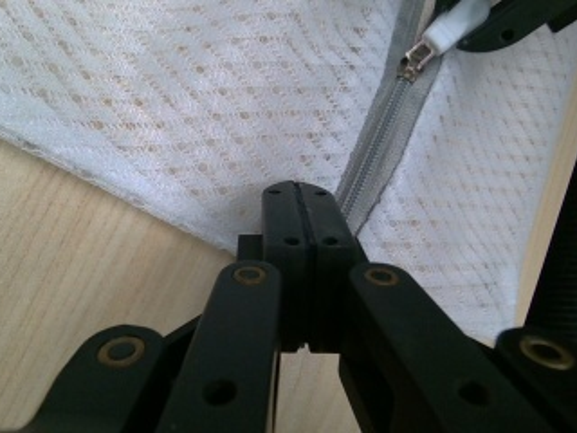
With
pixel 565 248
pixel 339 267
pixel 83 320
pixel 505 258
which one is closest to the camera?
pixel 339 267

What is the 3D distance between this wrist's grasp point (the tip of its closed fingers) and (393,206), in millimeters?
34

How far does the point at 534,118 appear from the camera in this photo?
155 millimetres

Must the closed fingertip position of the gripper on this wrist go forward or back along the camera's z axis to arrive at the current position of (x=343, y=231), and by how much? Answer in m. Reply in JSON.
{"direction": "back", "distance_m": 0.033}

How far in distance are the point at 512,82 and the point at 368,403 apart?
137 mm

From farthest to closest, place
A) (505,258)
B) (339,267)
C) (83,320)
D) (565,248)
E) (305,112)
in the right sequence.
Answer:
(565,248)
(505,258)
(305,112)
(83,320)
(339,267)

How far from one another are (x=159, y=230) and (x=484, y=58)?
0.426ft

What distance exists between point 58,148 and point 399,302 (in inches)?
3.33

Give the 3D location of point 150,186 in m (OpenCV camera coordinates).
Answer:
(-0.036, -0.008, 0.100)

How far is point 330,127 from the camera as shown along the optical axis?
0.120 metres

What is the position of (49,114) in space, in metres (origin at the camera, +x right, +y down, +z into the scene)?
(-0.058, -0.025, 0.091)

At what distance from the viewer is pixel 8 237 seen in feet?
0.293

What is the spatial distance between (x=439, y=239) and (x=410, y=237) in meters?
0.012

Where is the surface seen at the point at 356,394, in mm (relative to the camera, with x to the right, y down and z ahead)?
(12, 32, 70)

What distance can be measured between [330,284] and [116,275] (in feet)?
0.188

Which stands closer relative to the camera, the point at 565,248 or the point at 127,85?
the point at 127,85

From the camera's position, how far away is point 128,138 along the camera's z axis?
99 mm

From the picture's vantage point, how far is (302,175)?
0.116 m

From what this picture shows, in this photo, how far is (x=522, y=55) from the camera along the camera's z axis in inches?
6.04

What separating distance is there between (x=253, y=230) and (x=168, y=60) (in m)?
0.051

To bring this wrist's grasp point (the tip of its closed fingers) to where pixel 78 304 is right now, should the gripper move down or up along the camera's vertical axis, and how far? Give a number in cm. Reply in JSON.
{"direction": "down", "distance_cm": 2.0}

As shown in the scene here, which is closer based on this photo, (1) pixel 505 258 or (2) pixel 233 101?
(2) pixel 233 101

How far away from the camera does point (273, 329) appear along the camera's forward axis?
0.188 ft

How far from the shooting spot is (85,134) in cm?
9.5

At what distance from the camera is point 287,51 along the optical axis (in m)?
0.116

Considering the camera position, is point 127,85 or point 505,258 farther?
point 505,258

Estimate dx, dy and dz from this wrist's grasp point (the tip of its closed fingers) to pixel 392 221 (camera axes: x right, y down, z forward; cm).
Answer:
(2.9, -0.1, 1.5)
